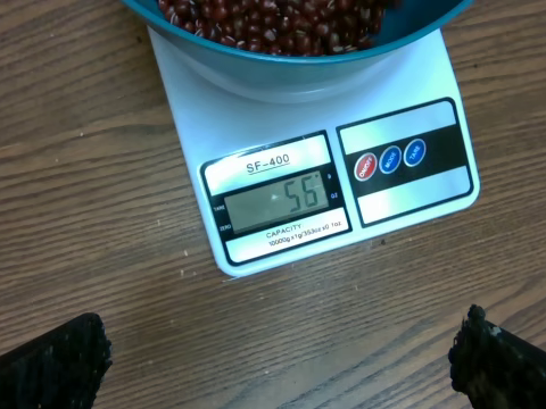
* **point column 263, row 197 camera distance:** 19.4 centimeters
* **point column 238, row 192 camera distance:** 19.2 centimeters
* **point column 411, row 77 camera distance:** 19.7 centimeters
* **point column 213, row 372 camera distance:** 20.5 centimeters
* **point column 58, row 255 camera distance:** 20.4 centimeters
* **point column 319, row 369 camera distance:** 20.7 centimeters
